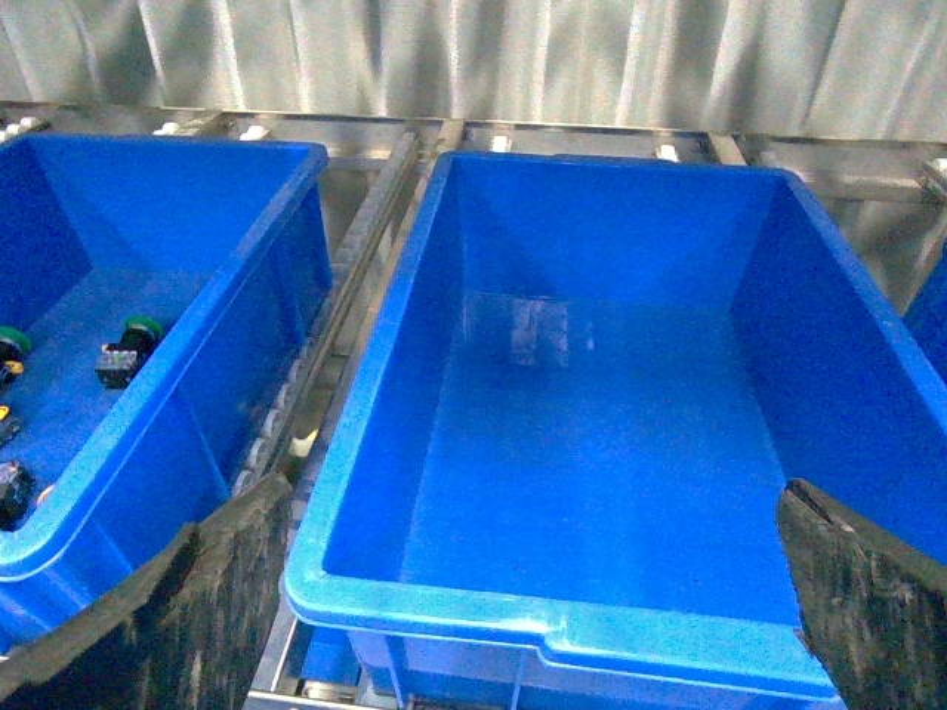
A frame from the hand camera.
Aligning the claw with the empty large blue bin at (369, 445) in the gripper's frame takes 7.0 cm to the left and 14.5 cm down.
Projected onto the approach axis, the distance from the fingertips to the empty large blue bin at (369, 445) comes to 19.8 cm.
